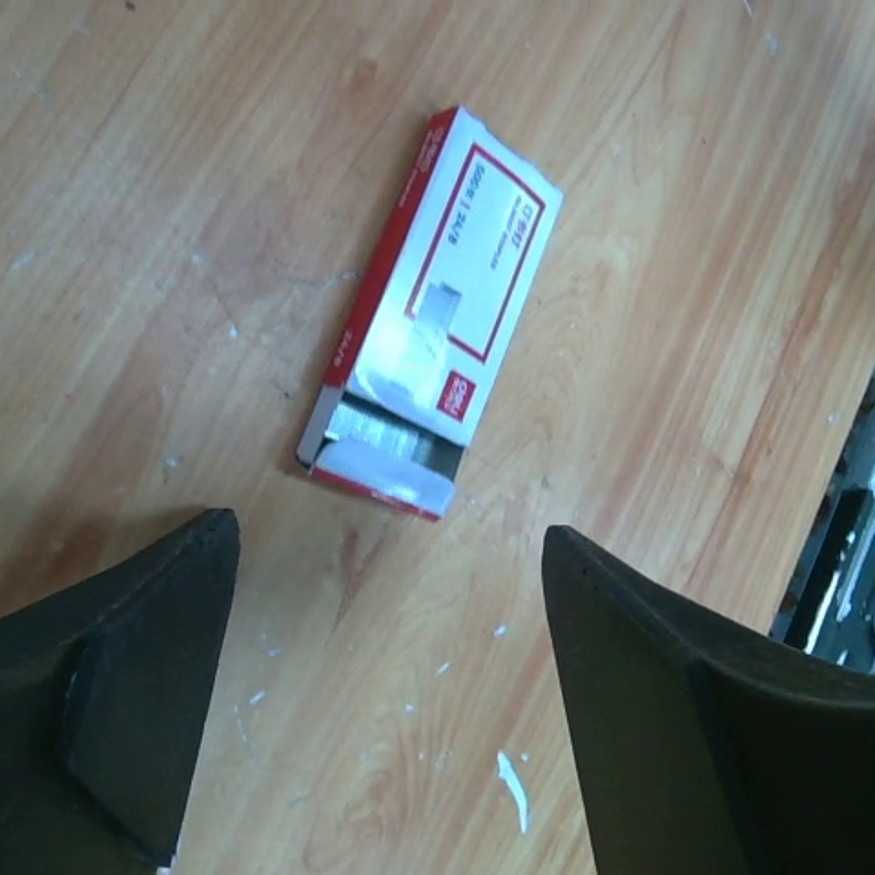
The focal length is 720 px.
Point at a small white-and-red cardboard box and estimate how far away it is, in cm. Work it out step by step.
Position in the image: (420, 354)
Opposite edges: (367, 494), (498, 141)
Apparent size = √((498 − 367)² + (494 − 141)²) = 377 px
True size ≈ 8.6 cm
Depth = focal length × true size / apparent size = 720 × 8.6 / 377 = 16.4 cm
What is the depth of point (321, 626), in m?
0.170
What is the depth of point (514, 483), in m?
0.199
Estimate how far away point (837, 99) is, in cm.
26.4
